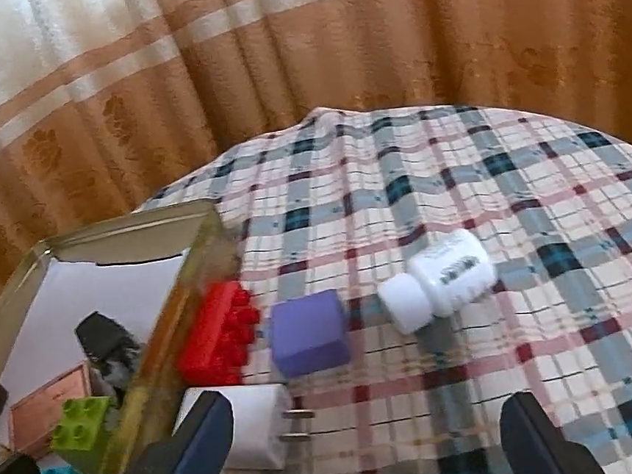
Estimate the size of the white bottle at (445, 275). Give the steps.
Actual size ≈ 5.6 cm
Endpoints: (389, 313), (485, 250)
Size in pixels = √((485 - 389)² + (313 - 250)²) = 115 px
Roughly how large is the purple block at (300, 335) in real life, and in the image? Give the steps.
Actual size ≈ 4.1 cm
Endpoints: (270, 343), (346, 325)
Size in pixels = √((346 - 270)² + (343 - 325)²) = 78 px
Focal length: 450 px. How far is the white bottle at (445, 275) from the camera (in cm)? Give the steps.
Distance from the camera = focal length × actual size / size in pixels = 450 × 5.6 / 115 = 21.9 cm
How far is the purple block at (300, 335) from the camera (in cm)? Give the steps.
Distance from the camera = focal length × actual size / size in pixels = 450 × 4.1 / 78 = 23.7 cm
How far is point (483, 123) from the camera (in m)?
0.363
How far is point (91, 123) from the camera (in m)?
0.549
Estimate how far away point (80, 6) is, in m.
0.475
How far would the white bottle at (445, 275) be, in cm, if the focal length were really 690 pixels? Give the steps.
Distance from the camera = focal length × actual size / size in pixels = 690 × 5.6 / 115 = 33.6 cm
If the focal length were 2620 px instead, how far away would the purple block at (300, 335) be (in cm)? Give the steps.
Distance from the camera = focal length × actual size / size in pixels = 2620 × 4.1 / 78 = 137.7 cm
